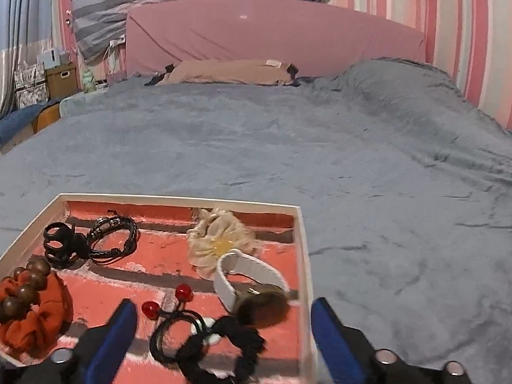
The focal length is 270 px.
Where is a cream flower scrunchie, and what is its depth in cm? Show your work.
Pixel: (217, 234)
Opposite edges: (187, 252), (241, 222)
Apparent size = √((241 − 187)² + (252 − 222)²) = 62 px
Physical size ≈ 6.4 cm
Depth = focal length × physical size ÷ apparent size = 270 × 6.4 ÷ 62 = 27.9 cm
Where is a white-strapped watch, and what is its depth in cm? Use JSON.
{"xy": [247, 269], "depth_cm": 25.8}
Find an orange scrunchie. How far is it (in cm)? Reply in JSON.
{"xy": [43, 321], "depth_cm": 19.1}
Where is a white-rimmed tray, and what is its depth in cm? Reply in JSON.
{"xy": [306, 278], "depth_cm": 22.3}
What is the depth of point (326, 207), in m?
0.358
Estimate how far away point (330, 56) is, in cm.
125.5
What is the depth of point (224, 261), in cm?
25.1
